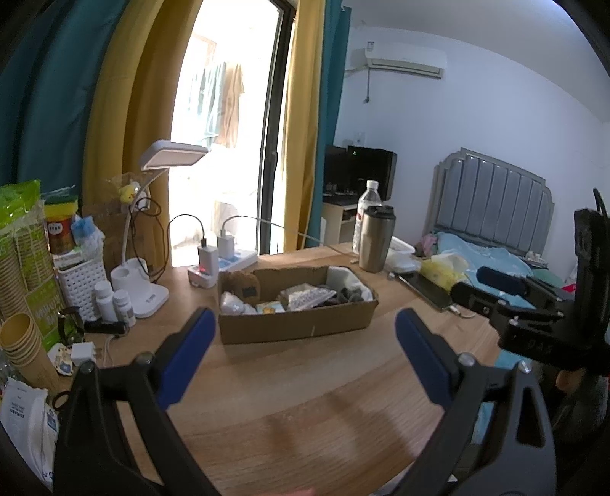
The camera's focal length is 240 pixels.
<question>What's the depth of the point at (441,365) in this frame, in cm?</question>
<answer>6.9cm</answer>
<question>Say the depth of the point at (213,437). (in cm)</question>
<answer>18.0cm</answer>
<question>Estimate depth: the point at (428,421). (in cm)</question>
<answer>20.7cm</answer>
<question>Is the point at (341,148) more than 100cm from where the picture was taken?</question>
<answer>yes</answer>
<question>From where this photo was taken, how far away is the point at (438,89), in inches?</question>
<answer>63.8in</answer>
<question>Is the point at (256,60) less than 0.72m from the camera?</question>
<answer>no</answer>
